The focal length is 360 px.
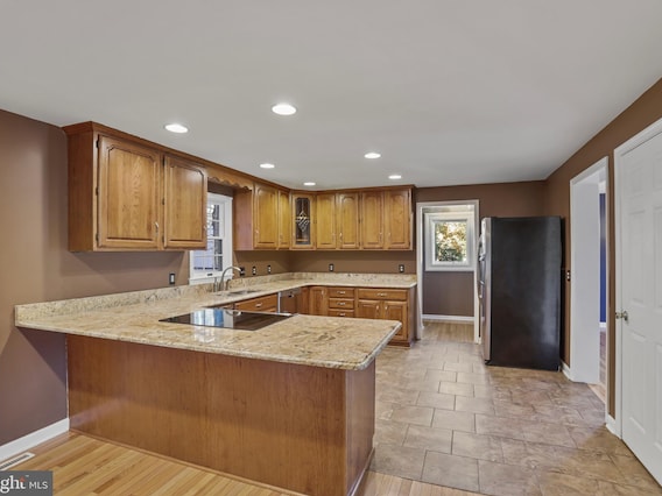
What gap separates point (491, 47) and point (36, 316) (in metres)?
3.28

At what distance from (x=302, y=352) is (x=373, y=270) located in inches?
162

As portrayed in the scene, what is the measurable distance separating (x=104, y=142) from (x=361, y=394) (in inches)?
102

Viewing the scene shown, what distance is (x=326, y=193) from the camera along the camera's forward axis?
5696 mm

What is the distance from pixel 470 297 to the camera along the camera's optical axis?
6664mm

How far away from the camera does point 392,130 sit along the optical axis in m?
2.85

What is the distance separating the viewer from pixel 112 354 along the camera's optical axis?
257 centimetres

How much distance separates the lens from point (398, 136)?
299 cm

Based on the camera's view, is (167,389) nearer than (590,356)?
Yes

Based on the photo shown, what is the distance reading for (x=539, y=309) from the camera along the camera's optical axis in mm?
3955

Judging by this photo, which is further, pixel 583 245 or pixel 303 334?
pixel 583 245

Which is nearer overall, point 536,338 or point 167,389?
point 167,389

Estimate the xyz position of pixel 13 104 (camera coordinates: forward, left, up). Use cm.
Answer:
(239, 201, 91)

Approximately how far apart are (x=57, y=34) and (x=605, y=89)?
2812 millimetres

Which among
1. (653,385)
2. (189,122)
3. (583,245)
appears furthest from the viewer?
(583,245)

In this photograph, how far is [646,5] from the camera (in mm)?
1334

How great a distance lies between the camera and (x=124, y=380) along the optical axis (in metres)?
2.52

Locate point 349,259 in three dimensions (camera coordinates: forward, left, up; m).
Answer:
(5.96, -0.31, -0.18)

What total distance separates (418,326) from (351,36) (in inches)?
179

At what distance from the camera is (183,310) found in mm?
3017

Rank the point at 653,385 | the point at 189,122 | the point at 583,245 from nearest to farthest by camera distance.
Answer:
the point at 653,385 < the point at 189,122 < the point at 583,245

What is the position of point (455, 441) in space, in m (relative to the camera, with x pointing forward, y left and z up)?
(2.52, -0.88, -1.37)

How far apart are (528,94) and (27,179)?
3377mm
